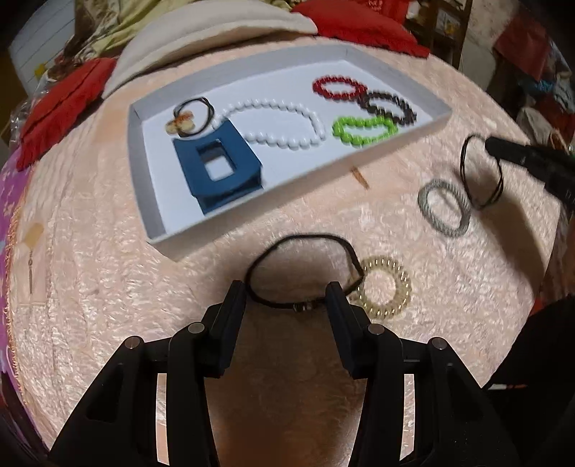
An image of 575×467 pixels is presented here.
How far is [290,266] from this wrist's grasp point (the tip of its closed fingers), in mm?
17

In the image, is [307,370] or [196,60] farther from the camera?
[196,60]

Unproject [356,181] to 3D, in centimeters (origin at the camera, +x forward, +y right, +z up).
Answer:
(16.6, 5.7, 4.3)

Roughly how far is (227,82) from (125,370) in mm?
303

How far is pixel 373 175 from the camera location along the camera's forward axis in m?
0.168

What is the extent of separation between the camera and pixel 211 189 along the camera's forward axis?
0.129 meters

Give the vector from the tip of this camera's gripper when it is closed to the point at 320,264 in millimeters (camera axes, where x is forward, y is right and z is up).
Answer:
(7, 23, 16)

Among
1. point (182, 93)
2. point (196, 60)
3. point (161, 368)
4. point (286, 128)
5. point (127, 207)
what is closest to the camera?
point (161, 368)

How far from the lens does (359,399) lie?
0.330 ft

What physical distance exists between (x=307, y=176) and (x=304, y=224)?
0.033 m

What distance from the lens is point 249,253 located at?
141mm

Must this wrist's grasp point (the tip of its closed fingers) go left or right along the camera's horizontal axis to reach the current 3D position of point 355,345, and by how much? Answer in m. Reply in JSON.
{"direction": "right", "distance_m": 0.026}

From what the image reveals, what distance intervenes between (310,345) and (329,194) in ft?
0.344

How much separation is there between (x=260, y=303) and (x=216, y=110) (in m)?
0.200

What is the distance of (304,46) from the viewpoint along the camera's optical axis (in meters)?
0.234

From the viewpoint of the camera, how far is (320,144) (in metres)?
0.180

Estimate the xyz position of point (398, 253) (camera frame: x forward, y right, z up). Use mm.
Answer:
(140, 80, -13)

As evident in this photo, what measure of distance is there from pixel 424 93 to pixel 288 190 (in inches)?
9.89

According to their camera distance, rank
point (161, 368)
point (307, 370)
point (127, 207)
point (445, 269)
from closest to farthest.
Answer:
point (161, 368), point (307, 370), point (445, 269), point (127, 207)

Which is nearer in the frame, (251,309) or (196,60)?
(251,309)

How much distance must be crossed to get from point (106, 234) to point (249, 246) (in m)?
0.131

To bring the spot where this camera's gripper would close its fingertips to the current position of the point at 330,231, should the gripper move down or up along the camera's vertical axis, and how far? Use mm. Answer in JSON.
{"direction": "up", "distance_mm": 37}

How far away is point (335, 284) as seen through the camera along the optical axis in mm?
109

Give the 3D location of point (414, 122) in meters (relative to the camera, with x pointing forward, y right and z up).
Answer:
(0.205, 0.155, 0.134)

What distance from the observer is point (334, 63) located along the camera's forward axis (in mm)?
266

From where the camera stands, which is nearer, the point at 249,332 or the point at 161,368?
the point at 161,368

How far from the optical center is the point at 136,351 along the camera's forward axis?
0.060m
